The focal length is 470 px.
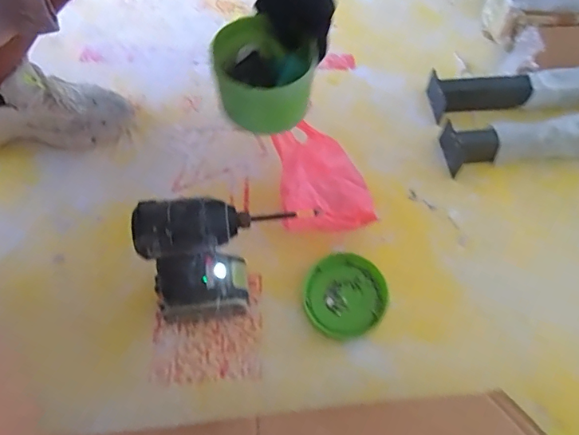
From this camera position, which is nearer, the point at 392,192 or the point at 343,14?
the point at 392,192

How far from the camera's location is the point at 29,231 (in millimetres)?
681

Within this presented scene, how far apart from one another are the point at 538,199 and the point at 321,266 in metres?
0.390

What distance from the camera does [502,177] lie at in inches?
30.66

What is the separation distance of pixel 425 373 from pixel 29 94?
2.163 ft

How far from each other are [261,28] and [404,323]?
17.40 inches

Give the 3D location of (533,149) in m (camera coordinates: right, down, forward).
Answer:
(0.410, -0.114, 0.764)

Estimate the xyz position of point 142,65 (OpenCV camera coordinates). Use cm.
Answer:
(-26.8, -27.8, 86.7)

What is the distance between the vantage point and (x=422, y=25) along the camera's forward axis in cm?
96.0

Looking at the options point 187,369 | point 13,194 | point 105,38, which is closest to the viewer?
point 187,369

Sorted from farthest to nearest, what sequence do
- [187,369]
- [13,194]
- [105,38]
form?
[105,38]
[13,194]
[187,369]

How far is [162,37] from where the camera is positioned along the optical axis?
889 mm

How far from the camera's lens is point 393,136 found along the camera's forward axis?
2.691 feet

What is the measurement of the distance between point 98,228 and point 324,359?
0.367 metres

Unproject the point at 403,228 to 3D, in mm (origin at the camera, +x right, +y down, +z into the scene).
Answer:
(182, 17, 742)

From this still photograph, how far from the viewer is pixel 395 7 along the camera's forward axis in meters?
0.976

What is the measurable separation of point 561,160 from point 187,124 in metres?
0.647

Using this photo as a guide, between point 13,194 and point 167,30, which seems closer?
point 13,194

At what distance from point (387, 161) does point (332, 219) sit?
205 mm

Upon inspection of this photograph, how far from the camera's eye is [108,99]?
2.494ft

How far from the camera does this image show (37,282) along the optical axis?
25.34 inches

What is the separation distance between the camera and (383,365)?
0.642 m

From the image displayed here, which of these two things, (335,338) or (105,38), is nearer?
(335,338)
